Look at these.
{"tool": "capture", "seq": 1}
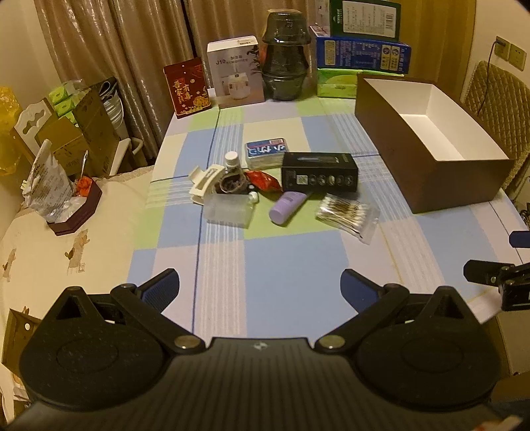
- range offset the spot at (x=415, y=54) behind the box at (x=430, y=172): 38.0 cm
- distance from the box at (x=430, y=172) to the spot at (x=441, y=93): 37.7 cm
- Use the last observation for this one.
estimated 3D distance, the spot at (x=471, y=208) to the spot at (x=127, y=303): 54.5 cm
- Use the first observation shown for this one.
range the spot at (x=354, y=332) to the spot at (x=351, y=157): 39.5 cm
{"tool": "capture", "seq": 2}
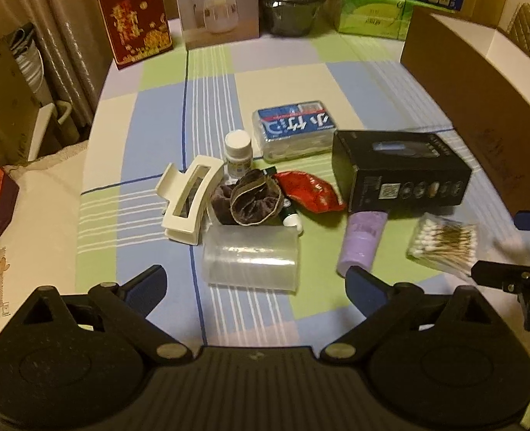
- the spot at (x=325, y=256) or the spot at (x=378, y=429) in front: The spot at (x=378, y=429)
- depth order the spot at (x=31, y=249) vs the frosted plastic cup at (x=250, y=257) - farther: The spot at (x=31, y=249)
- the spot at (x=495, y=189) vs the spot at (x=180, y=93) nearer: The spot at (x=495, y=189)
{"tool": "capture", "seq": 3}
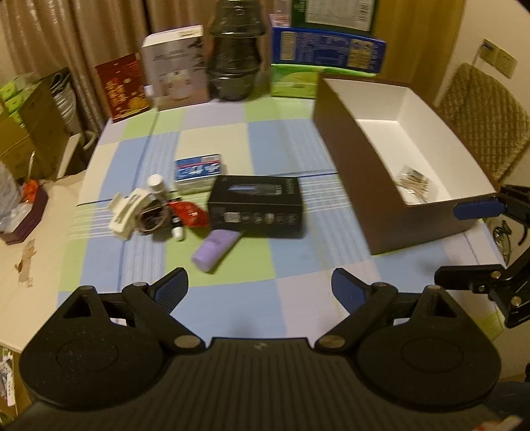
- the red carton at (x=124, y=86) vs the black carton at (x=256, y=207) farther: The red carton
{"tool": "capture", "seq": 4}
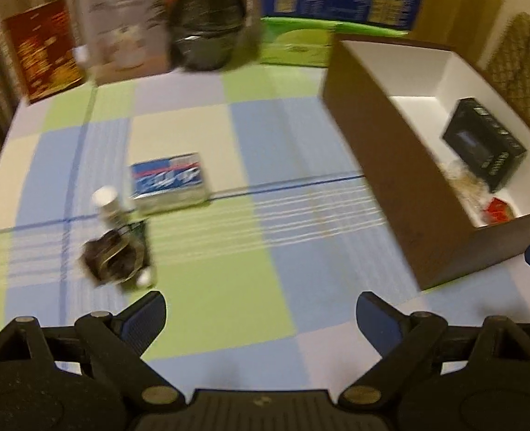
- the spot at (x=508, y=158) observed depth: 38.7 cm
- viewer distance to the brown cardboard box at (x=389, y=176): 37.2 cm
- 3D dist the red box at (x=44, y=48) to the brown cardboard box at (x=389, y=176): 52.6 cm
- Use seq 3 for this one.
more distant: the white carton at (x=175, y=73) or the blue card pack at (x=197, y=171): The white carton
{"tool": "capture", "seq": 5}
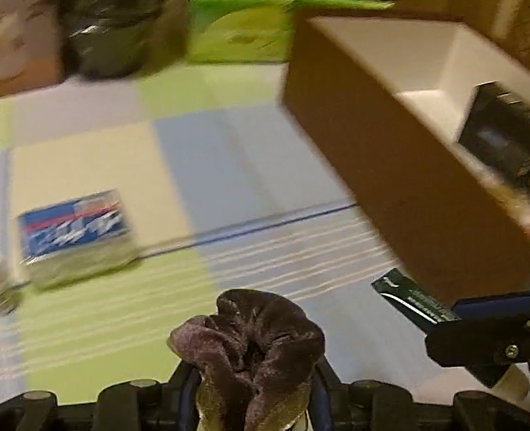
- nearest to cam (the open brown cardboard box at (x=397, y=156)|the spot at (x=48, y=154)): The open brown cardboard box at (x=397, y=156)
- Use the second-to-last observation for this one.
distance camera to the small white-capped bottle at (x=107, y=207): 32.7 cm
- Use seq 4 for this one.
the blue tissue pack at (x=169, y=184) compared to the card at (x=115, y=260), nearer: The card
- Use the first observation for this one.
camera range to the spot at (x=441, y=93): 46.7 cm
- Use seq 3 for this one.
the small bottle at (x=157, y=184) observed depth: 35.6 cm
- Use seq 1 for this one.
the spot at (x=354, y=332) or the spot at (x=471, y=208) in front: The spot at (x=354, y=332)
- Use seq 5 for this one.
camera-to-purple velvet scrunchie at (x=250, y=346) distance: 13.7 cm
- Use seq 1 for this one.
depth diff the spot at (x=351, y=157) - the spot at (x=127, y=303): 33.4 cm
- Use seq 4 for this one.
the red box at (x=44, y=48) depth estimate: 40.5 cm
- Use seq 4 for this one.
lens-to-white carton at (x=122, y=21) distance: 43.2 cm
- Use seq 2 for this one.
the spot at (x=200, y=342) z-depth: 20.8 cm
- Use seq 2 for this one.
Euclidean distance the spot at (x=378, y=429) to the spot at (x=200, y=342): 19.4 cm
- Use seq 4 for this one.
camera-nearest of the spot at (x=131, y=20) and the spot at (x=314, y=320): The spot at (x=314, y=320)
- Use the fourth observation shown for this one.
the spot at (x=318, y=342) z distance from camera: 30.2 cm
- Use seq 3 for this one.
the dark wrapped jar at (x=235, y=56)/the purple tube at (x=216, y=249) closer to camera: The purple tube
